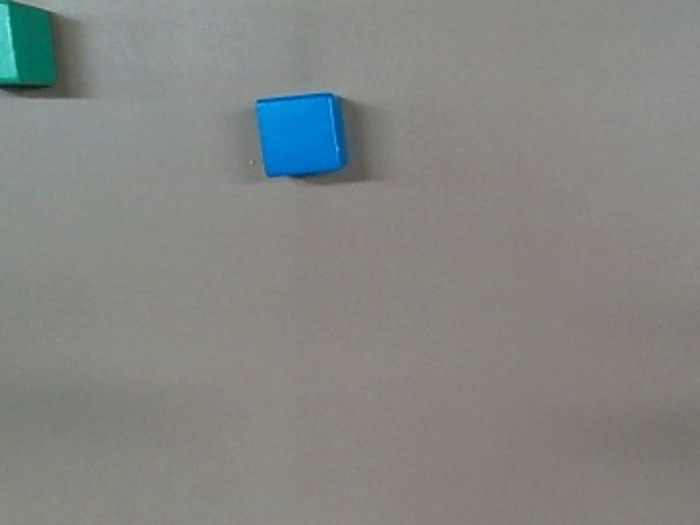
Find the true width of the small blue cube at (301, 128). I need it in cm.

5.3

